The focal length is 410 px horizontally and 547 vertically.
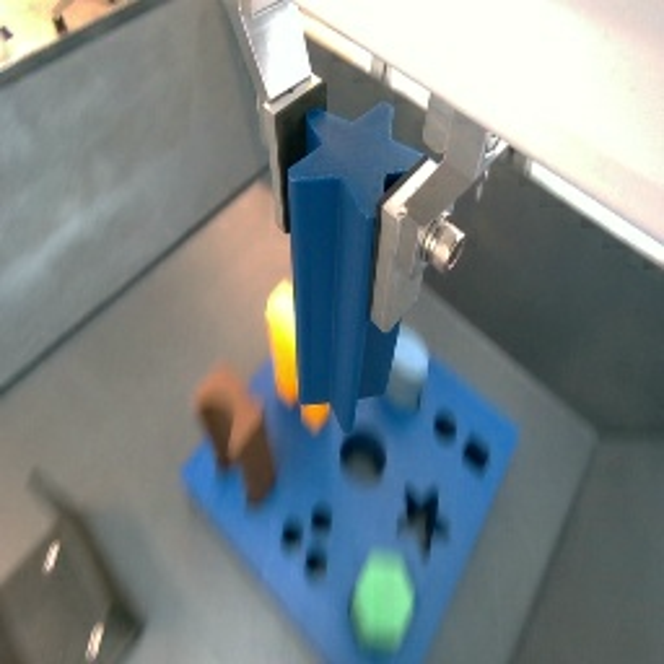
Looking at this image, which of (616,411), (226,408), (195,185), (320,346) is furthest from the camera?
(195,185)

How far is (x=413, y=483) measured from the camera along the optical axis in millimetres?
363

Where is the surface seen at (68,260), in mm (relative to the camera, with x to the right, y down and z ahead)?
(-306, -64, 480)

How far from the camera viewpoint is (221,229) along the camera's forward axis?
56.4 centimetres

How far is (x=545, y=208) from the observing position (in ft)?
1.26

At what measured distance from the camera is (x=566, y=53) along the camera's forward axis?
61 mm

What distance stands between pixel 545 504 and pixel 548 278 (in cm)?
17.1

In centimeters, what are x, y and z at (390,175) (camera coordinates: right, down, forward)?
(2.0, -3.5, 12.0)

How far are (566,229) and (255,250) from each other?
363 mm

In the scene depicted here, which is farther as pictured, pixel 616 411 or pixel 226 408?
pixel 616 411

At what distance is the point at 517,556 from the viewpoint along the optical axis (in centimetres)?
38.4

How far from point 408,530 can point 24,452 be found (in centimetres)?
40.1

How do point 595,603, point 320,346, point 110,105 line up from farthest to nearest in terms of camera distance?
point 110,105 > point 595,603 > point 320,346

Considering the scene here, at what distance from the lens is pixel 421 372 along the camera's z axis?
35.3 centimetres

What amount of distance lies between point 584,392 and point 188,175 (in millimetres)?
526

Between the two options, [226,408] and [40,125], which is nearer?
[226,408]

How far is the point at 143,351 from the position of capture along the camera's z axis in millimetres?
477

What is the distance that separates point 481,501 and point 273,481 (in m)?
0.18

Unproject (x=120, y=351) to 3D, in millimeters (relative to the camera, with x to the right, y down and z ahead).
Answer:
(-241, 17, 476)

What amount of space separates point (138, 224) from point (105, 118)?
0.10 meters

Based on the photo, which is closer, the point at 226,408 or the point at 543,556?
the point at 226,408

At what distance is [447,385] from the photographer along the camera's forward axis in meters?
0.41

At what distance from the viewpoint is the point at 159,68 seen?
0.53 metres
